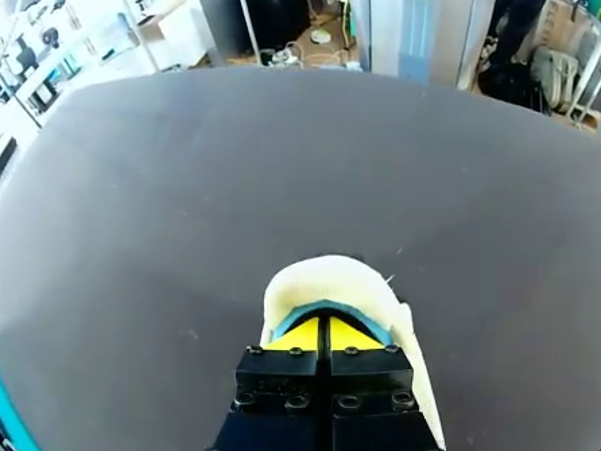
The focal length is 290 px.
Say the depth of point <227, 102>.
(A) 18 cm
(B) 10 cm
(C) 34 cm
(C) 34 cm
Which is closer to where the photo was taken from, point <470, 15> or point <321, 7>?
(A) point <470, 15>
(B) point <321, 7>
(A) point <470, 15>
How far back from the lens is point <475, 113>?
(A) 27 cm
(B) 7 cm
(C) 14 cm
(A) 27 cm
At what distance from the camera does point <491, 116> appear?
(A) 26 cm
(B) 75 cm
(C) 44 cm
(A) 26 cm
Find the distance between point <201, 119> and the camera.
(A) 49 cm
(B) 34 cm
(B) 34 cm
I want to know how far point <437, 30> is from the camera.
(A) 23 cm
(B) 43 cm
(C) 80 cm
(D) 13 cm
(B) 43 cm
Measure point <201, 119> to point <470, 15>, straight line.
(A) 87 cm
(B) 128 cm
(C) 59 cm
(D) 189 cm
(C) 59 cm
